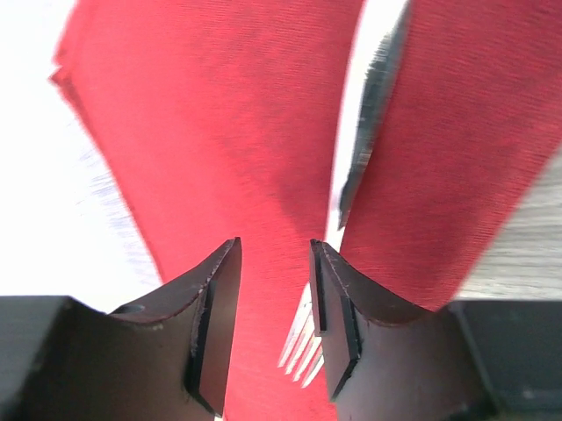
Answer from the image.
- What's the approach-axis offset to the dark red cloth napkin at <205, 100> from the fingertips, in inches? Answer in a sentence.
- Ignoring sideways offset, the dark red cloth napkin at <205, 100> is ahead of the fingertips along the gripper's axis by 3.4 inches.
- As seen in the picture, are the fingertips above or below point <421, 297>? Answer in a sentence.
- In the picture, the fingertips are above point <421, 297>.
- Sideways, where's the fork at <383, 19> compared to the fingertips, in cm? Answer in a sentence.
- Seen from the wrist camera, the fork at <383, 19> is offset from the fingertips by 3.6 centimetres right.
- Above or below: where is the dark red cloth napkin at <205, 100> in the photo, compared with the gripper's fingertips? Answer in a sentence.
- The dark red cloth napkin at <205, 100> appears above the gripper's fingertips in the photo.
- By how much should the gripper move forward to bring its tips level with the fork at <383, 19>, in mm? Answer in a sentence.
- Along the tool axis, the fork at <383, 19> sits beyond the tool tip by 39 millimetres.
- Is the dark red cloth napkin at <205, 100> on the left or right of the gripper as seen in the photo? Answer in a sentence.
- With respect to the fingers, the dark red cloth napkin at <205, 100> is located on the left.
